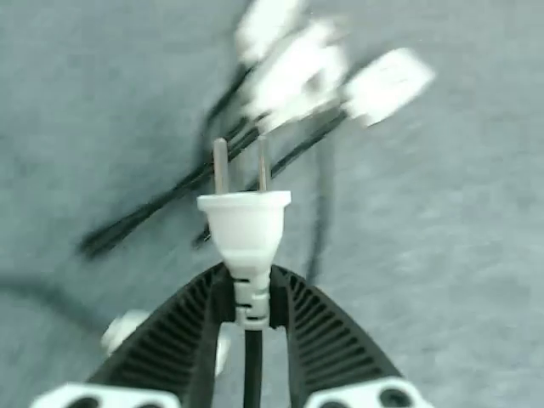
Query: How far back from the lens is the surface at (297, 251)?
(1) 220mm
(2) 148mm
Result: 1
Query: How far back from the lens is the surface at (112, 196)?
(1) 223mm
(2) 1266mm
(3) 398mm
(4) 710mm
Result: 1
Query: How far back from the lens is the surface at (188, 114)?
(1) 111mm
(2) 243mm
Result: 2
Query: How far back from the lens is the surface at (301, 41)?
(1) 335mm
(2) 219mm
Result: 2
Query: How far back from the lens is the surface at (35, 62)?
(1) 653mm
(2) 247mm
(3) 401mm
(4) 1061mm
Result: 2
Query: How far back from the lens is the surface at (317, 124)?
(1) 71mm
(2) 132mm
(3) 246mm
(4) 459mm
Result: 3
